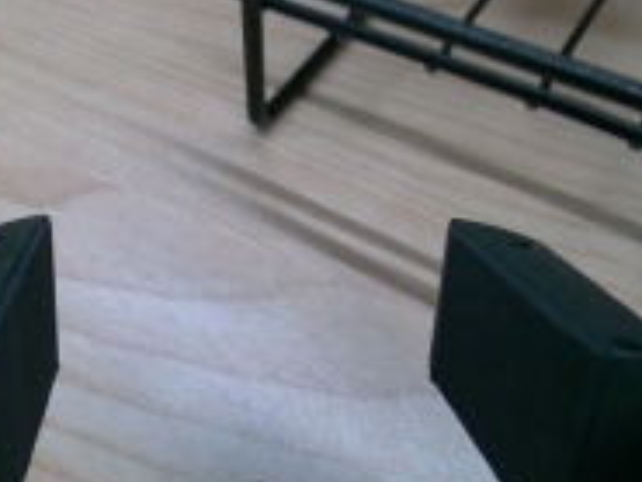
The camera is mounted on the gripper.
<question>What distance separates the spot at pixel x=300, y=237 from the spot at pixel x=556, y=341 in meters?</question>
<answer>0.08 m.</answer>
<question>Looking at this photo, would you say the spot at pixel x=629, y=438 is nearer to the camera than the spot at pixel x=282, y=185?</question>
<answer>Yes.</answer>
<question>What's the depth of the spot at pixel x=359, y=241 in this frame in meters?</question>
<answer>0.16 m.</answer>
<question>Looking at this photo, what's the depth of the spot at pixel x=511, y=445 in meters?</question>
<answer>0.09 m.</answer>
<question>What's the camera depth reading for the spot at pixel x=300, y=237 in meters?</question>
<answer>0.16 m.</answer>
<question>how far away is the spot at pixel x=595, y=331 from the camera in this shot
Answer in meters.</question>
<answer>0.08 m.</answer>
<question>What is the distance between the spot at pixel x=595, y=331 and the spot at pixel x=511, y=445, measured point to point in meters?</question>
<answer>0.02 m.</answer>
